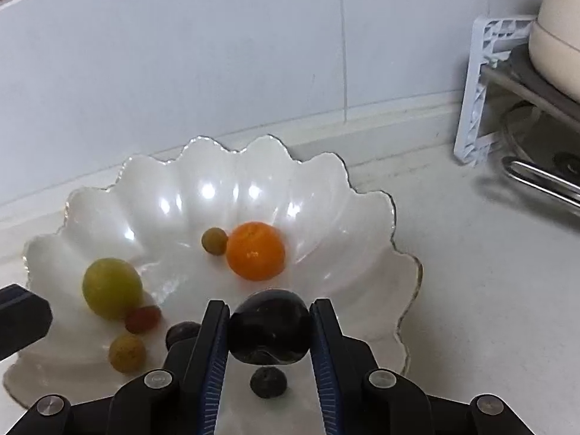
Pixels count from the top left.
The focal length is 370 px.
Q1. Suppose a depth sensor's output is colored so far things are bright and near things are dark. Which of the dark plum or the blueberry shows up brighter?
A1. the blueberry

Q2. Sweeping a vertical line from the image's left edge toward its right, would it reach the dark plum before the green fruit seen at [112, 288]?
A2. no

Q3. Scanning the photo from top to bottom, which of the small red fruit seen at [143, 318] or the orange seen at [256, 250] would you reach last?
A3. the small red fruit

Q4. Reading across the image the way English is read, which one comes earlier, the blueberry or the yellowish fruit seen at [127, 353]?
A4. the yellowish fruit

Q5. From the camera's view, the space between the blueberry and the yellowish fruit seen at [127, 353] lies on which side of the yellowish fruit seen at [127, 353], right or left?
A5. right

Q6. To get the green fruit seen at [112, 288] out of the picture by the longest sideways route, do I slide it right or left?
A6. right

